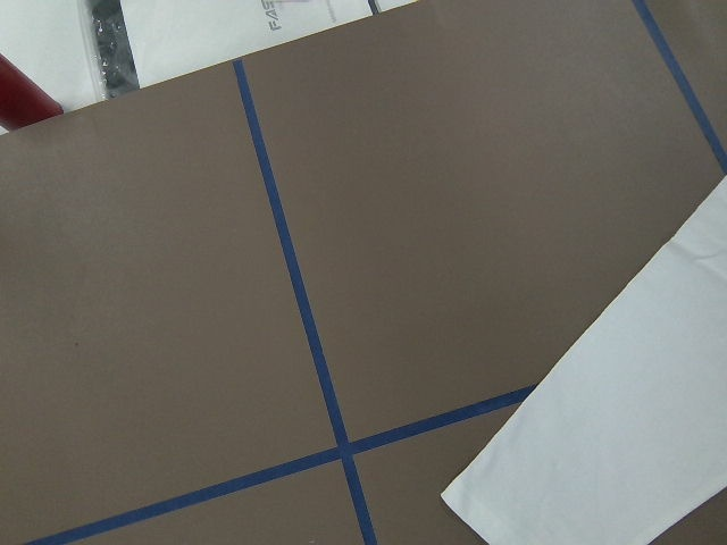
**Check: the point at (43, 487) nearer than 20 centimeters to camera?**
Nope.

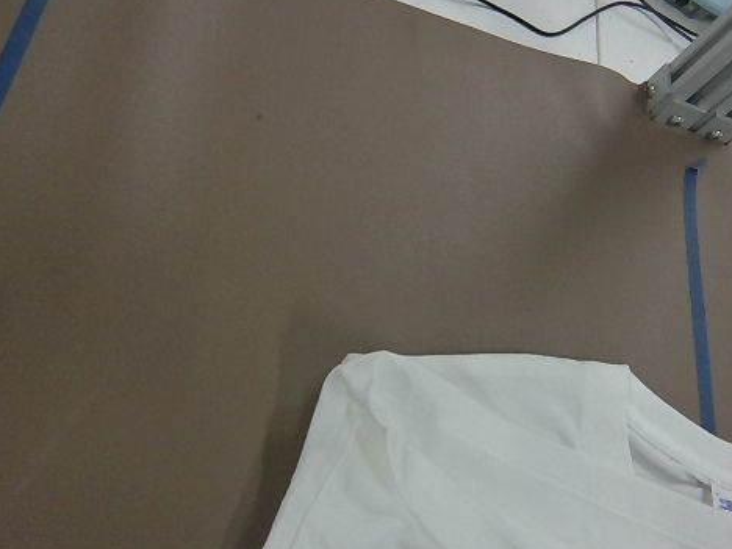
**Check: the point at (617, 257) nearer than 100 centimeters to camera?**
Yep.

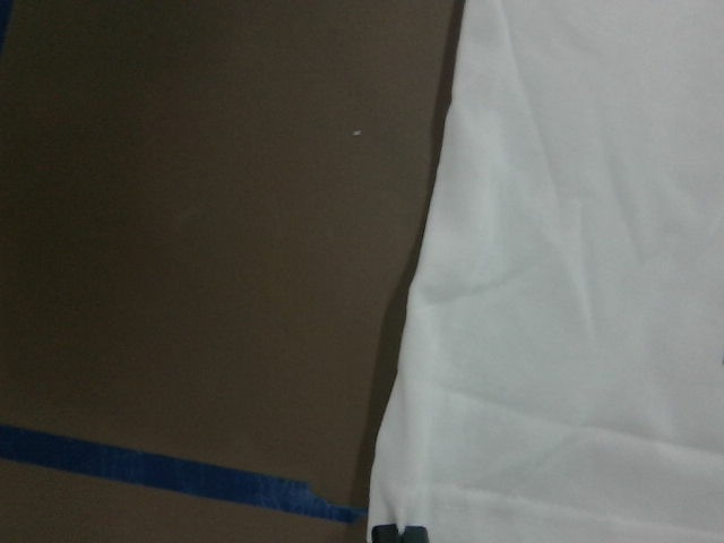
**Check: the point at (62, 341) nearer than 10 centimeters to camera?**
Nope.

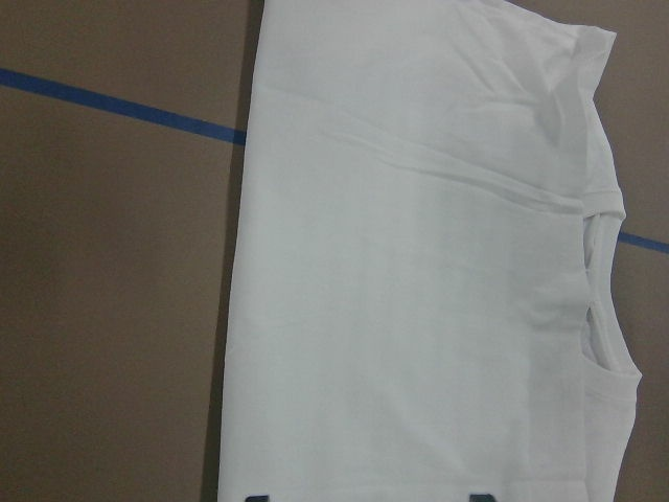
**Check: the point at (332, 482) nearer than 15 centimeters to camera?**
Nope.

